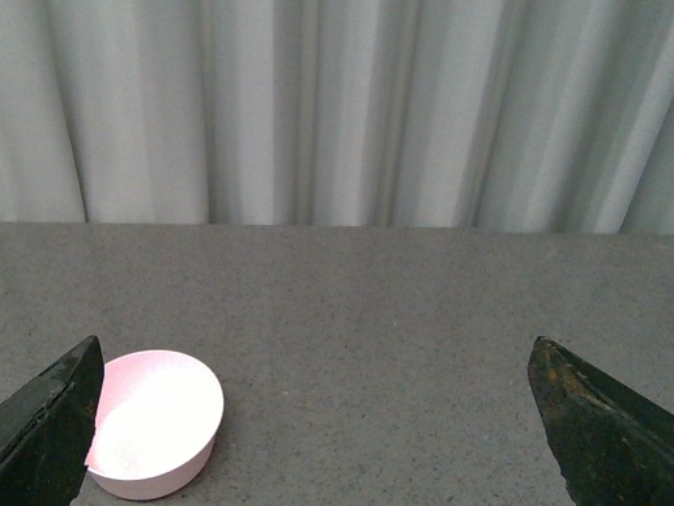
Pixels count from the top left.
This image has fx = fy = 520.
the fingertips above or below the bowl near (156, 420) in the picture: Above
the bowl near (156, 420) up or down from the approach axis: Down
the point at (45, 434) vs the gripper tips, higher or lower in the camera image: Lower
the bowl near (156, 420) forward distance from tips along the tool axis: 22.6 cm
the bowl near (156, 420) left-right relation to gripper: Left
